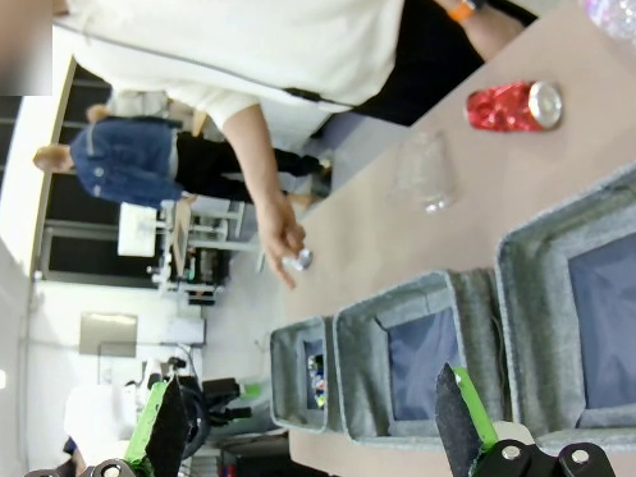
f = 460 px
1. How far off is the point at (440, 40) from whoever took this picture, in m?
~0.722 m.
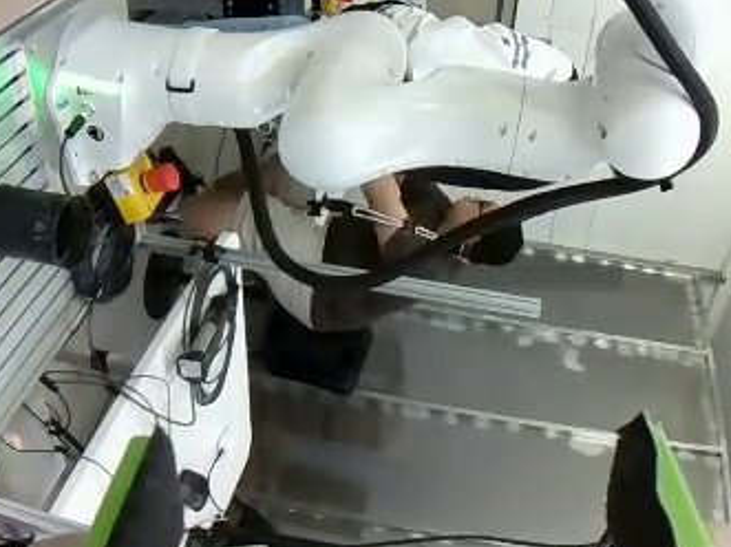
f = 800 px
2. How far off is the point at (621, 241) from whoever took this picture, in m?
~4.058 m.
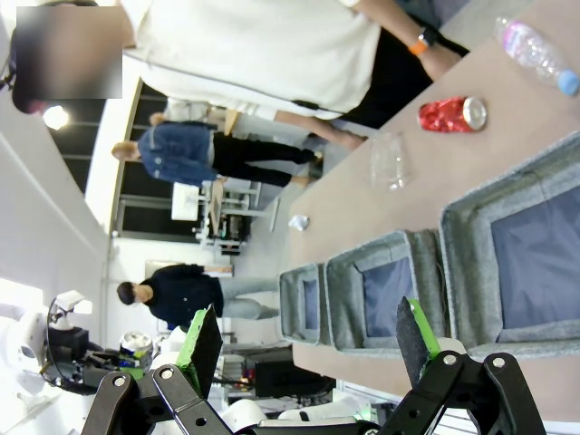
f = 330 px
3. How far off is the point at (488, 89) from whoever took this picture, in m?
~0.439 m.
